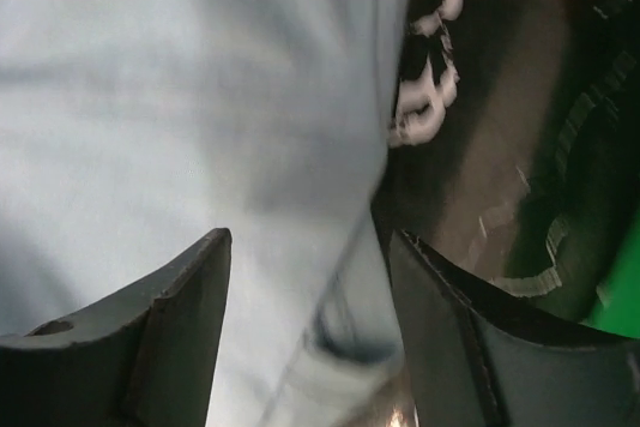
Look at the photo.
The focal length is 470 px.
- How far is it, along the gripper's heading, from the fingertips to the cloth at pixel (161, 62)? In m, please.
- 0.050 m
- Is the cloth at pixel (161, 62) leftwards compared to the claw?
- yes
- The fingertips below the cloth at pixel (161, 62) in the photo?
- yes
